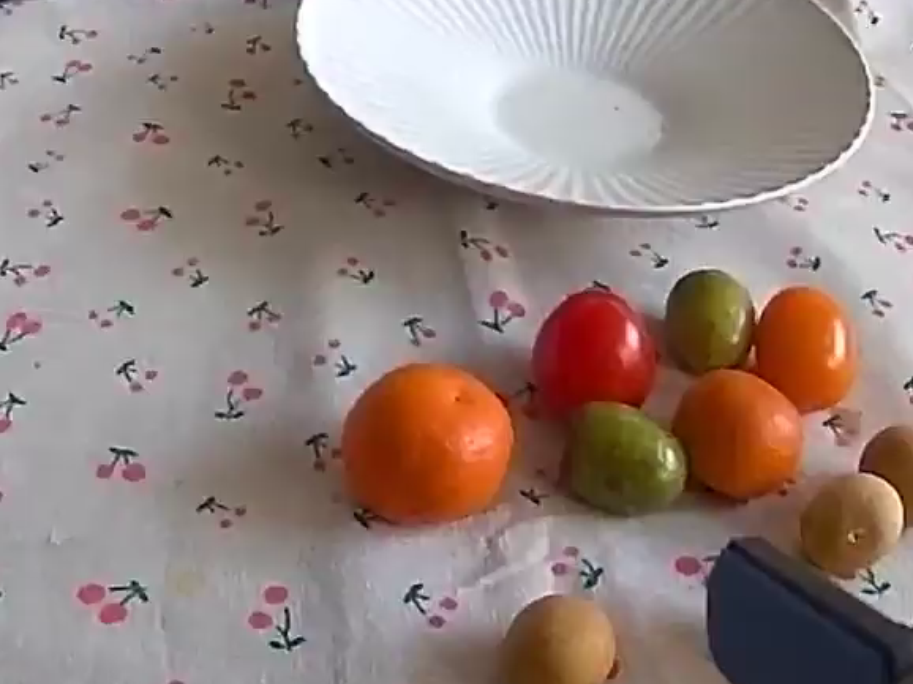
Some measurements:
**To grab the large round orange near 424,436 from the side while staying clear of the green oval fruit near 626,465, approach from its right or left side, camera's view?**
left

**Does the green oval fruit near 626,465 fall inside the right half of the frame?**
yes

